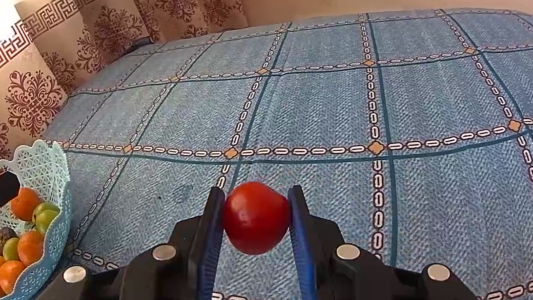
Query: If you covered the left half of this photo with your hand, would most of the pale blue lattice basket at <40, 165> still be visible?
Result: No
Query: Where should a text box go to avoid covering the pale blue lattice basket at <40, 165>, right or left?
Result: Right
